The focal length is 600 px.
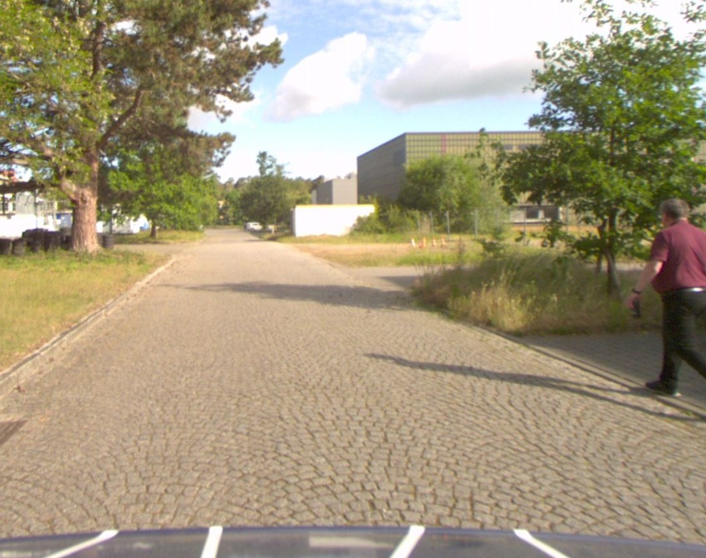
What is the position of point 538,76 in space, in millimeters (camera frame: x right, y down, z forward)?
(3141, -3649, 11448)

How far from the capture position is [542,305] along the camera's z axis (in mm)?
10299

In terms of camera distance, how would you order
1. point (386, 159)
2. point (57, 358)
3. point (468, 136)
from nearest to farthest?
point (57, 358), point (468, 136), point (386, 159)

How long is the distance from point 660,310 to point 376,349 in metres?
3.32

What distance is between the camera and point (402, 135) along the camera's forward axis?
6451 cm

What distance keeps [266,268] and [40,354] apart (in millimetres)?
13985

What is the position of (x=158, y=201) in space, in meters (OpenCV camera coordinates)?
(-15.49, -6.03, 44.59)

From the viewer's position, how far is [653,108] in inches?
403

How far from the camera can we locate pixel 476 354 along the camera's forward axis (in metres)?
8.45

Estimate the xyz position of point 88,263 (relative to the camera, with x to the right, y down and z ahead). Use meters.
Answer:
(-8.85, -0.44, 18.50)

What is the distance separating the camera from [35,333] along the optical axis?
25.1ft

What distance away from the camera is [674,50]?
10.4 m

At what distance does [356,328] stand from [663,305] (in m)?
4.83

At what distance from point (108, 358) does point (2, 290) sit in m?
5.49

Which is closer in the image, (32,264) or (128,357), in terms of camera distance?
(128,357)

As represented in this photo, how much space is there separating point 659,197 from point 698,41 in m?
2.46

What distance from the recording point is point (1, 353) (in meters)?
6.39

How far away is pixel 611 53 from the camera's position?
10.7 m

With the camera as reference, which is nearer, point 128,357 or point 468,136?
point 128,357

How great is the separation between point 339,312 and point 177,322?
10.1 ft

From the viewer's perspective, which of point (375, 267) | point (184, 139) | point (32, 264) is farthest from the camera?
point (184, 139)

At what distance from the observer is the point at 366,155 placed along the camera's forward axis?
80252mm

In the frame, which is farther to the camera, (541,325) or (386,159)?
(386,159)
